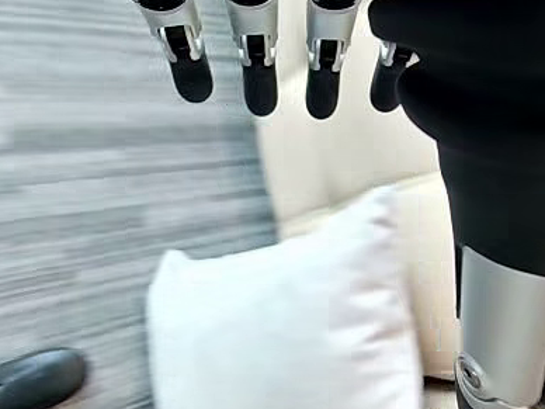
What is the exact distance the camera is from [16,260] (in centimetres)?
56.8

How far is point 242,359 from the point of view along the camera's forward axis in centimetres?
44.8

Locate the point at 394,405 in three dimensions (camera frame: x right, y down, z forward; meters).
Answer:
(0.104, 0.172, 0.375)

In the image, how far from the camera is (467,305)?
7.4cm

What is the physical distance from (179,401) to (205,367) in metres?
0.081

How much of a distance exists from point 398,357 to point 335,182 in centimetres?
21.9

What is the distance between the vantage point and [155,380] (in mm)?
585

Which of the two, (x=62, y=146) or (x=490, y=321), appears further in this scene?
(x=62, y=146)

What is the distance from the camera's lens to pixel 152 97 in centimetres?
69.3

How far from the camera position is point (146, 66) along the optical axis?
27.54 inches

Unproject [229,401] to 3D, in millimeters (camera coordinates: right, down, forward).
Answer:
(-44, 205, 464)

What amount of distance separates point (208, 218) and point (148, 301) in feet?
0.499

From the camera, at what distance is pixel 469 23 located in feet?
0.154

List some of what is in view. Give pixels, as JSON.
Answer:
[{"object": "white cushion", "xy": [284, 368]}]

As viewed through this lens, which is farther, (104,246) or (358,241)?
(104,246)

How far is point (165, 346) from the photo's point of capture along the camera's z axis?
0.564 metres

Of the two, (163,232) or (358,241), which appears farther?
(163,232)
